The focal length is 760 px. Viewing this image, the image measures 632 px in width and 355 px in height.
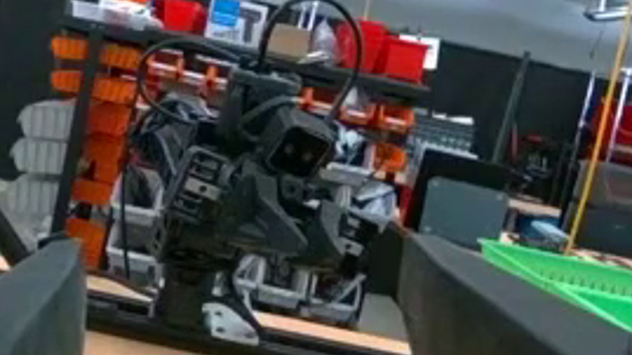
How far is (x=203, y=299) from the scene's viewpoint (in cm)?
77.5

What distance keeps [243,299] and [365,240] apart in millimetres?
186

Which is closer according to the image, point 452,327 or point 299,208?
point 452,327

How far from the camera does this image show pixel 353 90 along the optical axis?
7.843 feet

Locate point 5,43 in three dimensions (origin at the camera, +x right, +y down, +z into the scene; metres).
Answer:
(-1.909, -0.827, 4.424)

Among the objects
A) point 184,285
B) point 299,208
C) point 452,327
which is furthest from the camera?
point 184,285

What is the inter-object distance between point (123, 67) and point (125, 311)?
2047mm

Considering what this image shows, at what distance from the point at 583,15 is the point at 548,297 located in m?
5.555

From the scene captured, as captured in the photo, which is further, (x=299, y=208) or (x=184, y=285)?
(x=184, y=285)

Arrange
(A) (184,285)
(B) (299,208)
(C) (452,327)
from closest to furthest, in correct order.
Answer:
(C) (452,327) → (B) (299,208) → (A) (184,285)

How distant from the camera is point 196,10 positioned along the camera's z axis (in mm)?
2681

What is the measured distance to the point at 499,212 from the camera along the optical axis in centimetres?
237.6

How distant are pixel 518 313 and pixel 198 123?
0.632 m

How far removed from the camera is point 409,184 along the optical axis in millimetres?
2589

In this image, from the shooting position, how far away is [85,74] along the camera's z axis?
2.680m

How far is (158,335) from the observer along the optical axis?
765 millimetres

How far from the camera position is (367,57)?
7.985ft

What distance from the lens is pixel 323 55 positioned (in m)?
2.407

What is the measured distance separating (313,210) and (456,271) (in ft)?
1.719

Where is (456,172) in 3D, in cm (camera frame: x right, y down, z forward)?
(40.3, -1.8, 238.8)

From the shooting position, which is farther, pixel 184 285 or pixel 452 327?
pixel 184 285

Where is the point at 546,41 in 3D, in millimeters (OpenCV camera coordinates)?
(1453, -892, 5256)

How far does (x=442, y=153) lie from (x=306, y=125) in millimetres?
1813
